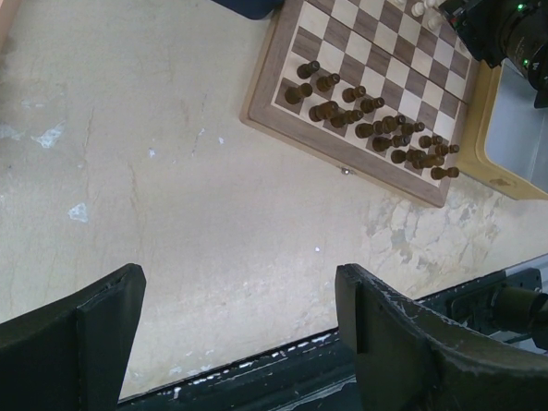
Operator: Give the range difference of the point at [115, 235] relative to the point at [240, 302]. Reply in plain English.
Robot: Something like -5.6 cm.
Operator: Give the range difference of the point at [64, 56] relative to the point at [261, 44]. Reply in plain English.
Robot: Something like -8.2 cm.
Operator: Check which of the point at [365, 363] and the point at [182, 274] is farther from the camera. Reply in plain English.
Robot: the point at [182, 274]
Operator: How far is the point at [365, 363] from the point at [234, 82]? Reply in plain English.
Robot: My estimate is 34.9 cm.
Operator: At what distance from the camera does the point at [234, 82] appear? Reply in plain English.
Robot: It's 41.2 cm away.
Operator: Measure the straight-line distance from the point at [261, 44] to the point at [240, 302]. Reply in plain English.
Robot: Looks like 27.6 cm.
